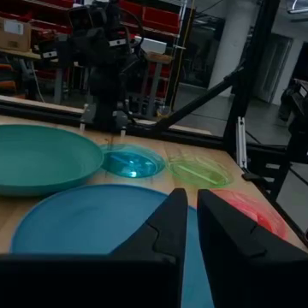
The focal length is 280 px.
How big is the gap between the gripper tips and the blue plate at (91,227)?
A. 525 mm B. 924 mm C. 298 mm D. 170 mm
C
